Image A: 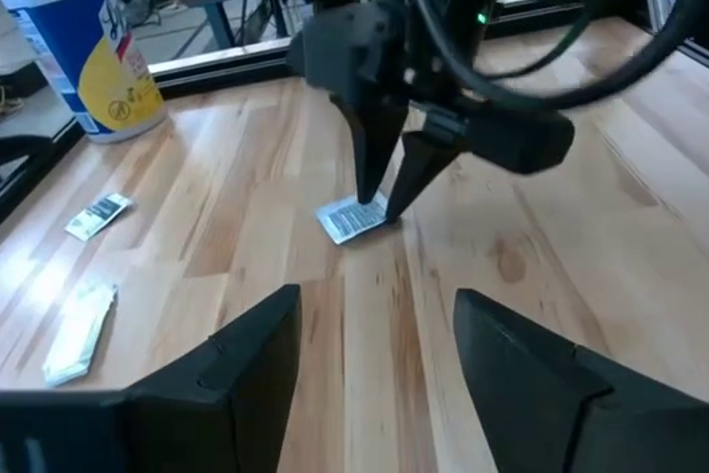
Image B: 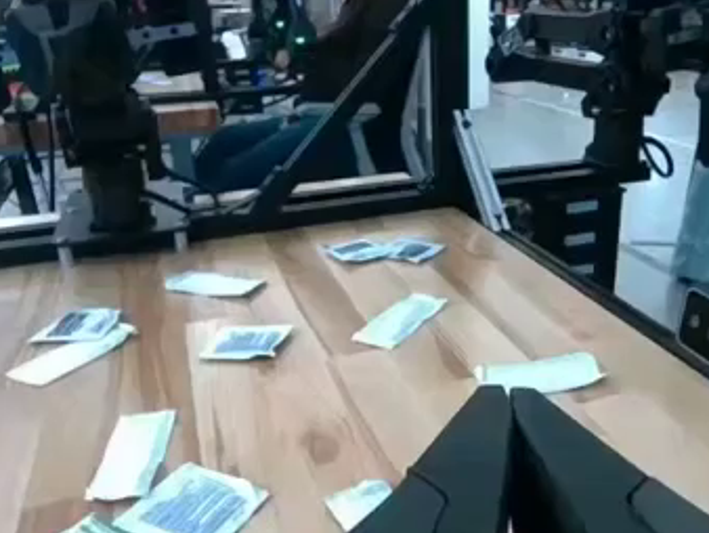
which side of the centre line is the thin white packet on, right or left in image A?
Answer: left
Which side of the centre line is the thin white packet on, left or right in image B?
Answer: left
